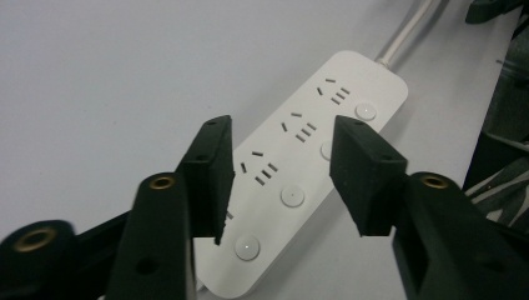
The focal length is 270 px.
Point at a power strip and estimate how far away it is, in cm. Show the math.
Position in the image: (281, 189)
Opposite edges: (248, 138), (324, 199)
Apparent size = sqrt((324 - 248)^2 + (199 - 138)^2) = 97 px
Real size: about 6.6 cm
Distance = focal length * real size / apparent size = 270 * 6.6 / 97 = 18.4 cm
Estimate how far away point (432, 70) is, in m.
0.25
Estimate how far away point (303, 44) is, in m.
0.27
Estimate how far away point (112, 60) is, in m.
0.27
